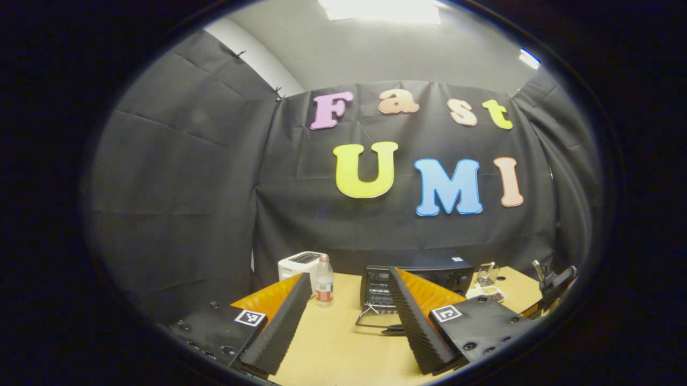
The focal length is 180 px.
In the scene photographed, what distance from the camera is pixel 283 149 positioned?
1047 millimetres

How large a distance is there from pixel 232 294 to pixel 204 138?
3.150 ft

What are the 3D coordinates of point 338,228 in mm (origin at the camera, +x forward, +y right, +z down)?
(847, -26, 186)

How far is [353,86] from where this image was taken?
103.8 centimetres

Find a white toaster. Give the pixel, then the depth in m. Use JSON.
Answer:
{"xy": [300, 262], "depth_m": 0.566}

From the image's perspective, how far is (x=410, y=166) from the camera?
0.806 m

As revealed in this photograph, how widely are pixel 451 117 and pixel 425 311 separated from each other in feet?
3.626

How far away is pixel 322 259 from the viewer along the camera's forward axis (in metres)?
0.512

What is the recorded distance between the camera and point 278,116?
1128mm

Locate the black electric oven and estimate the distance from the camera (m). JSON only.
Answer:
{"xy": [416, 269], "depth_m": 0.421}

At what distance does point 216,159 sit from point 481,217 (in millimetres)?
1391

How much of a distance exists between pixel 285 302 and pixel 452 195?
33.20 inches

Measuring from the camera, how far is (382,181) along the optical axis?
82.3 cm

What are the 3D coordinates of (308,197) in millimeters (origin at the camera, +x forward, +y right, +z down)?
(920, -195, 9)

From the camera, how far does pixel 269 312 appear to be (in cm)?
7.2

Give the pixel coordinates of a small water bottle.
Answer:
(323, 280)

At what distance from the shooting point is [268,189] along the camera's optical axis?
0.996 metres

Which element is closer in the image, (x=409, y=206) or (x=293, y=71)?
(x=409, y=206)

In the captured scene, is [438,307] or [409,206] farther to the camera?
[409,206]
